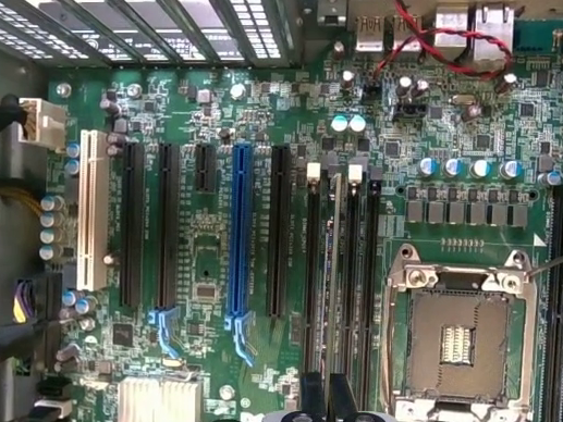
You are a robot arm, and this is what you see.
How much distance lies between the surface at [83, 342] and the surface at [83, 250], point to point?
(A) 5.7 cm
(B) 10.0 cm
(A)
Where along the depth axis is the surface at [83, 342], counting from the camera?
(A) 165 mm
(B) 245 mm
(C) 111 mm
(B)
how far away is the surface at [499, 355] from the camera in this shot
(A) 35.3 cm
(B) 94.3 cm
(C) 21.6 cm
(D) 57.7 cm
(C)
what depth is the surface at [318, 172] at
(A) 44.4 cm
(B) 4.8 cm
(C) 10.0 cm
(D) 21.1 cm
(D)
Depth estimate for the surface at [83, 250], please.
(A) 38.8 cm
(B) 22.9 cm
(B)
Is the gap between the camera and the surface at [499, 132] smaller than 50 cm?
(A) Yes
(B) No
(A)
